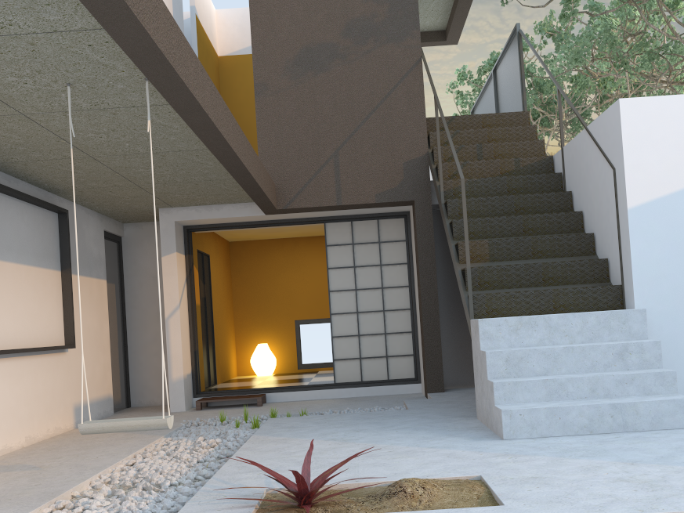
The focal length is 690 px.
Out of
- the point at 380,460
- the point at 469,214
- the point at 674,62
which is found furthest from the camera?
the point at 674,62

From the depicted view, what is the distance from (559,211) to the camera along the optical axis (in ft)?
20.1

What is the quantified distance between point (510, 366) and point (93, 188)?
405 centimetres

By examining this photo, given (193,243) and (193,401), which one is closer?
(193,401)

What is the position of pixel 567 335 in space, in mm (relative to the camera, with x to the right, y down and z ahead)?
(1551, 544, 4701)

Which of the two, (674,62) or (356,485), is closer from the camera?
(356,485)

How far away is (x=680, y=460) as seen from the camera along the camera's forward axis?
3227 millimetres

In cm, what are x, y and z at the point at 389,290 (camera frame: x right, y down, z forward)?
(53, 38, 784)

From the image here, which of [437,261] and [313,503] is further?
[437,261]

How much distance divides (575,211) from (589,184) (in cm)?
28

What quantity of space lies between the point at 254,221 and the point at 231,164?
2700mm

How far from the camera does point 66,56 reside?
343 cm

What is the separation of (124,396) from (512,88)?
580cm

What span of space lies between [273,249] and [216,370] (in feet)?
7.69

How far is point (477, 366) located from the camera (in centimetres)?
485

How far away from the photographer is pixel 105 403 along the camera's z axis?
7254 millimetres

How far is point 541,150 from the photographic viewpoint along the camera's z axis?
22.7ft

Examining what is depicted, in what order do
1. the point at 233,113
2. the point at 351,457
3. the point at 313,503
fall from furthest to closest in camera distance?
1. the point at 233,113
2. the point at 351,457
3. the point at 313,503

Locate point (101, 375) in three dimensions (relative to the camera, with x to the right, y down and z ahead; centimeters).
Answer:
(-252, 125, 722)

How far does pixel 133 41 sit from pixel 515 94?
597 centimetres

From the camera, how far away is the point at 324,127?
7241 mm

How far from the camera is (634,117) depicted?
16.4ft

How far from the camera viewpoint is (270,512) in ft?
9.42
